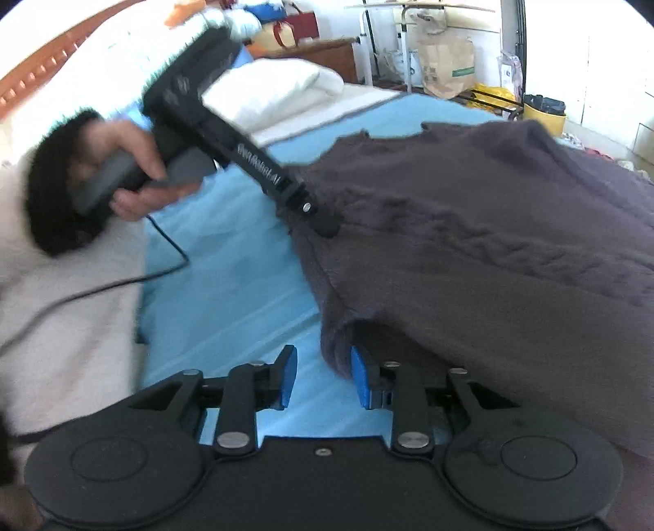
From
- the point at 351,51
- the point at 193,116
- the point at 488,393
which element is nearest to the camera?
the point at 488,393

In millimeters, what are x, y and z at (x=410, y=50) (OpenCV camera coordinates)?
(446, -1231, 1195)

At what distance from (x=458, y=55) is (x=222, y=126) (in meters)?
1.51

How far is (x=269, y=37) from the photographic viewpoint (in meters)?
0.94

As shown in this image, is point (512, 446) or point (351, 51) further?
point (351, 51)

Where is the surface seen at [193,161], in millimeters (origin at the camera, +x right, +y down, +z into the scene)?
(-90, -86, 184)

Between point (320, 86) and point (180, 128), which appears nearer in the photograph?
point (180, 128)

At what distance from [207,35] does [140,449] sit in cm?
21.6

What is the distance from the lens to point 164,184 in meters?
0.18

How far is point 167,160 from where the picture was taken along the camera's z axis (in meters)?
0.17

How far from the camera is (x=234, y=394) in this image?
0.254ft

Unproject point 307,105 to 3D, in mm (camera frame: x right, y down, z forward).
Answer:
(-29, -319, 471)

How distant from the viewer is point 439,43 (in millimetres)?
1019

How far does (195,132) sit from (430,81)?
1518 millimetres

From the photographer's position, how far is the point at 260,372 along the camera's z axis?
0.10 meters

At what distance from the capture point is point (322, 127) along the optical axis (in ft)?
1.51

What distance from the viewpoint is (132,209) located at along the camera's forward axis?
0.18 m

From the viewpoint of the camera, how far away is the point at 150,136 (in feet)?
0.53

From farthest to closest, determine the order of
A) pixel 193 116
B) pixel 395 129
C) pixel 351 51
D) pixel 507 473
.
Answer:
pixel 351 51 → pixel 395 129 → pixel 193 116 → pixel 507 473

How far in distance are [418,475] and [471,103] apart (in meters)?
1.80

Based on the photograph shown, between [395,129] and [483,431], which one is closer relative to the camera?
[483,431]

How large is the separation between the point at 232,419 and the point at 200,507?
27mm

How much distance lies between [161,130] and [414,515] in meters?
0.23
